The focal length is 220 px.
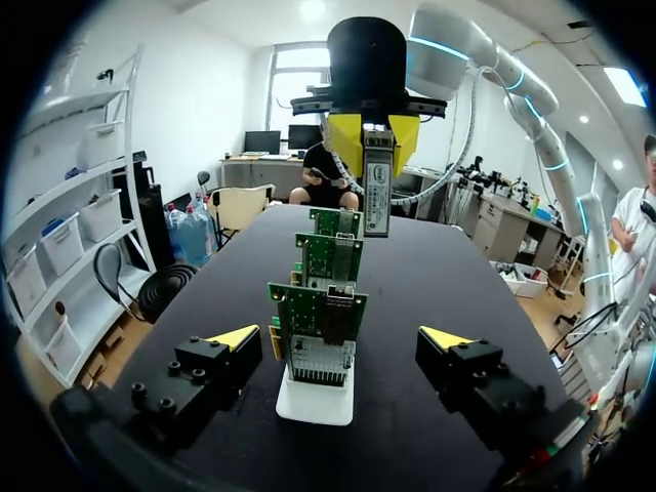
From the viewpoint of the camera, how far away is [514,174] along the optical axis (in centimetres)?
226.3

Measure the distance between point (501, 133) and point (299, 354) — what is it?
3.522m

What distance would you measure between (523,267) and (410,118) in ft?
7.929

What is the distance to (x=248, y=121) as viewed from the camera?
271.2 cm

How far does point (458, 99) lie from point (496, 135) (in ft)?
2.453

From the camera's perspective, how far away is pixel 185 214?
146.8 centimetres

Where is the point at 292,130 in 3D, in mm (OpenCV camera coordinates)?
(-600, -1584, 2491)

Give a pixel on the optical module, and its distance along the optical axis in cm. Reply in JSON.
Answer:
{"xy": [376, 190], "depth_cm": 13.6}

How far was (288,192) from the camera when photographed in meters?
3.030

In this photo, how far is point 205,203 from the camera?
5.332 feet

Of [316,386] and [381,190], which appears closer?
[381,190]

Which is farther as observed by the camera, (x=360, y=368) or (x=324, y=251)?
(x=360, y=368)

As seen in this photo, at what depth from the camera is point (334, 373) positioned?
17.0 centimetres

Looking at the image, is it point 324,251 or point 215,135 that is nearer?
point 324,251

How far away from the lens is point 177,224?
4.604 feet

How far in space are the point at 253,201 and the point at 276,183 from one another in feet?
5.758

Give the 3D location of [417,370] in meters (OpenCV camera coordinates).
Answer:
(0.102, 0.154, 0.232)

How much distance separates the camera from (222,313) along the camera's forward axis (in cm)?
28.2
